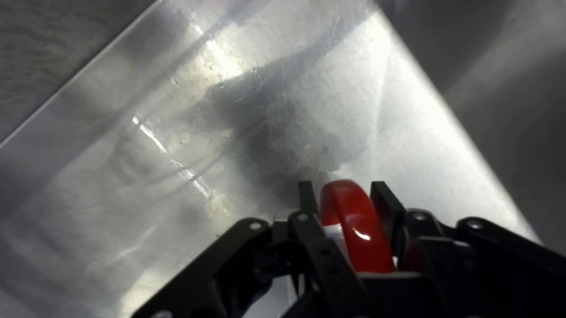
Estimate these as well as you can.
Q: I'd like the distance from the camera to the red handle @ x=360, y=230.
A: 141 millimetres
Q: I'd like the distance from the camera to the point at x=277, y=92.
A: 203 millimetres
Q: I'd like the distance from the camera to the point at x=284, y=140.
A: 210 millimetres
